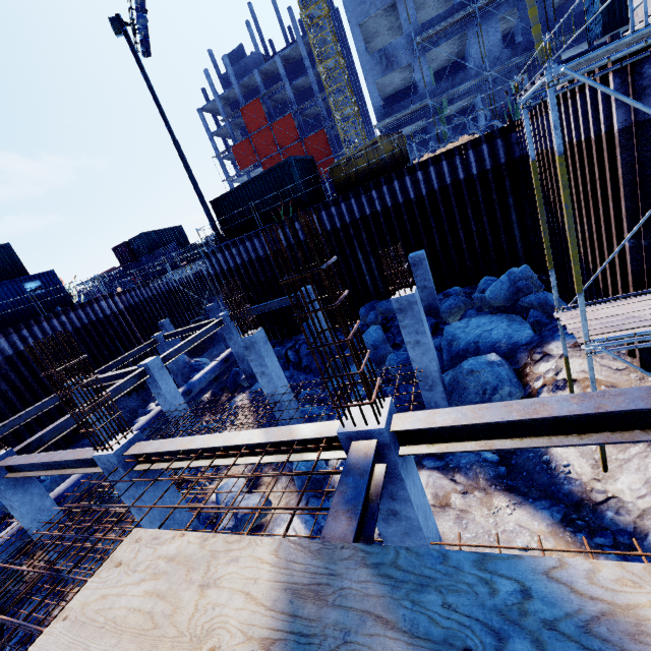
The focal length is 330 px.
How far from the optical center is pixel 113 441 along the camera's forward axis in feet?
20.4

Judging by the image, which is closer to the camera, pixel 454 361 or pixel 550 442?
pixel 550 442

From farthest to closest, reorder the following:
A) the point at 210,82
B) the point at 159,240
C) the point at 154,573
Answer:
the point at 210,82 > the point at 159,240 > the point at 154,573

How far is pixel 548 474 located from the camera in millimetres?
6539

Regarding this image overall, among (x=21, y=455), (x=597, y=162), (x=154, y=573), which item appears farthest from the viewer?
(x=21, y=455)

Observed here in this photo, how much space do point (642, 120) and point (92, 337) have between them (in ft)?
80.7

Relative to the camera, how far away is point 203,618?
253 cm

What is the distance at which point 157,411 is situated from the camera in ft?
47.1

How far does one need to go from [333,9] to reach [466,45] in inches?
1583

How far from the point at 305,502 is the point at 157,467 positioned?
170 inches

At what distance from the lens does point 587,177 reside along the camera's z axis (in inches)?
283

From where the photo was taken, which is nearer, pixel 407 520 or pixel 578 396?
pixel 578 396

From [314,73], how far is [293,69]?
5.70 m

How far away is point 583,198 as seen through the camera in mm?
7699

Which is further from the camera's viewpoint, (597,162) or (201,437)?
(597,162)

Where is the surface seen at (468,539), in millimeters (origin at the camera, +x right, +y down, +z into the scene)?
(2605, 3903, 5934)

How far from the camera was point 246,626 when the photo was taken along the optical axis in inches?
93.0

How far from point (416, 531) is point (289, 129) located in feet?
185

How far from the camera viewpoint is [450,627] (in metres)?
1.94

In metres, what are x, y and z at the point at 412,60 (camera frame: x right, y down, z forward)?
(6.58, -20.03, 24.61)

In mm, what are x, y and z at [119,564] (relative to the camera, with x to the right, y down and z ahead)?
(-2142, 2480, 3385)

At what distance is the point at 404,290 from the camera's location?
814 centimetres

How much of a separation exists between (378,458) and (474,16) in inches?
1220
